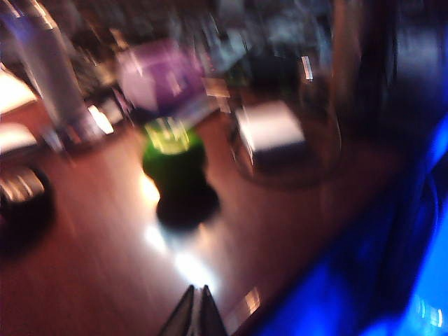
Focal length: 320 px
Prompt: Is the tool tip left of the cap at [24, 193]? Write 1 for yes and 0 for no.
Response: 0

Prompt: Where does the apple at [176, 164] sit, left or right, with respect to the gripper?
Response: Left, as far as I can tell.

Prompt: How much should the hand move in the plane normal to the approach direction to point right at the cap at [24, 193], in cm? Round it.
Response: Move 23 cm to the left and 14 cm down.

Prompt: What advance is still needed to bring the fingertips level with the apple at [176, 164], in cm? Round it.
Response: Roughly 25 cm ahead of the tips.

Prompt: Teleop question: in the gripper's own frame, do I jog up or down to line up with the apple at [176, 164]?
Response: Shift down.

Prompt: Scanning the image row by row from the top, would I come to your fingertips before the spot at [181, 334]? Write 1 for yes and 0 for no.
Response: 1.

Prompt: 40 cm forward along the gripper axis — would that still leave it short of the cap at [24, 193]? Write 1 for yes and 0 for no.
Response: 0

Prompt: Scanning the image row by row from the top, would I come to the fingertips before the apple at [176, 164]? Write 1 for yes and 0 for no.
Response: 0.

